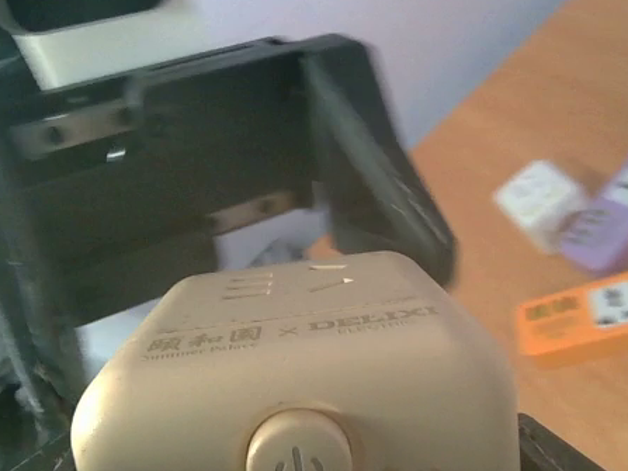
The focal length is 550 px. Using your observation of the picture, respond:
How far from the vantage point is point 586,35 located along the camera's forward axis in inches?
24.92

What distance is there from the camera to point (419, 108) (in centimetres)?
76.4

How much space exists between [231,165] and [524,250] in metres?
0.42

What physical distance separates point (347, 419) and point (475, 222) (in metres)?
0.56

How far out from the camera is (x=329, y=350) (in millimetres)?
68

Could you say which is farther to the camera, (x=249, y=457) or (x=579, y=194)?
(x=579, y=194)

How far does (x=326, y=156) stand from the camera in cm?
17.4

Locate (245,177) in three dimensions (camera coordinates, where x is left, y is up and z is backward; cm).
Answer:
(2.3, 1.9, -18.3)

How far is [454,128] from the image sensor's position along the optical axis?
70.2 cm

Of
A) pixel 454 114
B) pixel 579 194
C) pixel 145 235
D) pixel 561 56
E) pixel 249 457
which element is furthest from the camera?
pixel 454 114

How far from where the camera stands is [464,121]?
69.6cm

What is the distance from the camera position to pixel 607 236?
1.472 feet

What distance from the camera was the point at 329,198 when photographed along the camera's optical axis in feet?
0.60

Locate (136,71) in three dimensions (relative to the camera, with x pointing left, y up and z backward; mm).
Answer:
(52, 49, -164)

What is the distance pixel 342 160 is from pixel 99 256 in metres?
0.08

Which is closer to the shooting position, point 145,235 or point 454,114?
point 145,235
